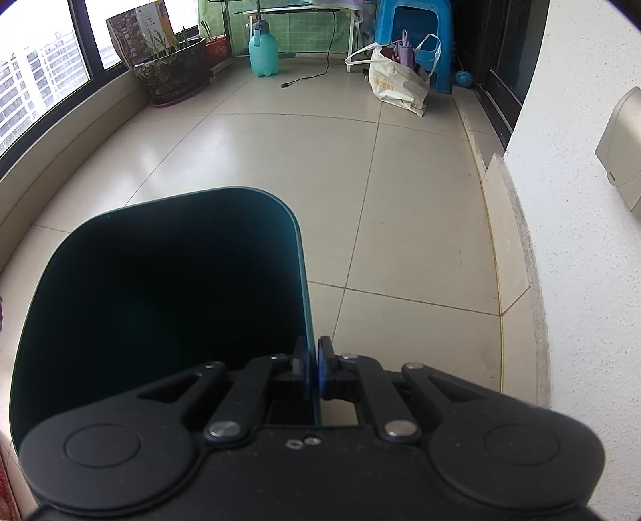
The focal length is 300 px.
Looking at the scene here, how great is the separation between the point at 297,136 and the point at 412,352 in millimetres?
623

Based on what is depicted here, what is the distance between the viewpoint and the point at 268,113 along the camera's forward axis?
2.724 feet

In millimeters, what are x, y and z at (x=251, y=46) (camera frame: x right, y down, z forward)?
(-275, -915, 907)

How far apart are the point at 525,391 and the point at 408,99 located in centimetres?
85.5

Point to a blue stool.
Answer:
[412, 36]

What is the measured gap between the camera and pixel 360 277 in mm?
495

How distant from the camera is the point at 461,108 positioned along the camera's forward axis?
0.790 meters

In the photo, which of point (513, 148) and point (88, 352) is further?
point (513, 148)

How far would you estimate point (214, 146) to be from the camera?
2.422 ft

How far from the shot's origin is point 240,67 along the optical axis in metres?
1.152

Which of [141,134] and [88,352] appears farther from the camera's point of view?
[141,134]

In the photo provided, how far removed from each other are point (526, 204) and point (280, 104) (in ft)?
2.616

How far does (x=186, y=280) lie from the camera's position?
236mm

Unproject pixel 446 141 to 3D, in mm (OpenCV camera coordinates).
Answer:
(361, -375, 726)

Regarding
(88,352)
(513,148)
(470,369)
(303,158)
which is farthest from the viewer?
(303,158)

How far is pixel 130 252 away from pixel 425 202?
555 millimetres

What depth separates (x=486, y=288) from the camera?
1.537 ft

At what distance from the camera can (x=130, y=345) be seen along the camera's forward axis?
23.3 cm
